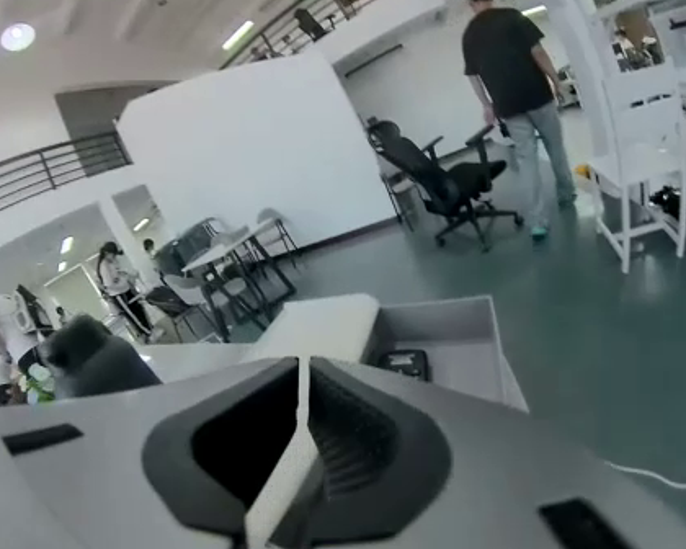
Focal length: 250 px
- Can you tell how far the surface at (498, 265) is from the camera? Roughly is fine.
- Roughly 1.5 meters.
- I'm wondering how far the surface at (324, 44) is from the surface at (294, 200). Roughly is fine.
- Just about 2.5 meters.
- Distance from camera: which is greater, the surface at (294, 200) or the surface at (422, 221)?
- The surface at (294, 200) is further away.
